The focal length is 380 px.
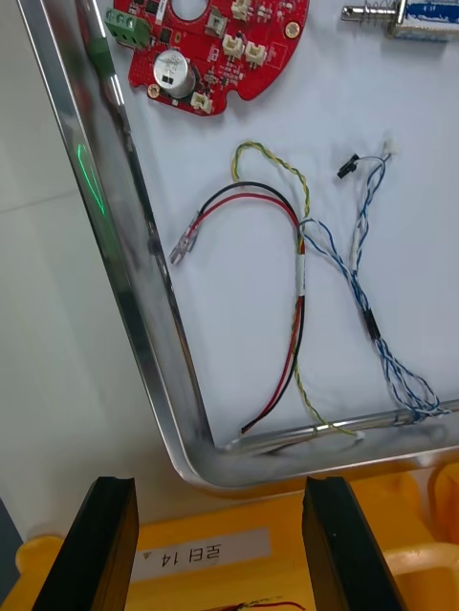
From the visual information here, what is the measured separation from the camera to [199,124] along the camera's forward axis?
0.191m

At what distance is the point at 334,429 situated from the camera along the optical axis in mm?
238

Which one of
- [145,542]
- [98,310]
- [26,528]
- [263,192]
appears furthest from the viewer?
[26,528]

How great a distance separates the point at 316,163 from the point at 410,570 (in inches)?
8.42

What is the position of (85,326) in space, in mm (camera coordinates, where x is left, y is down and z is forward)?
(82, 13, 228)

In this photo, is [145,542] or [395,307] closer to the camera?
[395,307]

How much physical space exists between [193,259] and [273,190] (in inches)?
2.24

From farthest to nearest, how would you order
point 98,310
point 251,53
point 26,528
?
1. point 26,528
2. point 98,310
3. point 251,53

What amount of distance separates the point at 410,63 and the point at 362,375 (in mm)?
168

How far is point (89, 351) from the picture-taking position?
23.4cm

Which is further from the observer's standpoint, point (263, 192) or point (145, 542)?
point (145, 542)

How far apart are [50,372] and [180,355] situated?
0.088 m

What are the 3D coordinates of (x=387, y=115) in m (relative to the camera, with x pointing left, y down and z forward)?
(-0.084, -0.095, 0.188)

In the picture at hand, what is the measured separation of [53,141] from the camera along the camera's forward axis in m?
0.198

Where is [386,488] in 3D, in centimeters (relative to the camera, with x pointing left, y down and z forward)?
(-10.7, 11.9, 24.3)

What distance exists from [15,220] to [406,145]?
215mm

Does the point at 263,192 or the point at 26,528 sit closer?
the point at 263,192

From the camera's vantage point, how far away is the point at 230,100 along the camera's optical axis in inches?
7.38

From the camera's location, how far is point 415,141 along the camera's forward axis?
191 mm

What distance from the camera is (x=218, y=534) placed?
0.247 m

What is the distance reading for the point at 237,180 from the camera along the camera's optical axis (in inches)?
7.82

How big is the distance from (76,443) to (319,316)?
0.596 ft

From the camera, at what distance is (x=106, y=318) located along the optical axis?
0.743ft
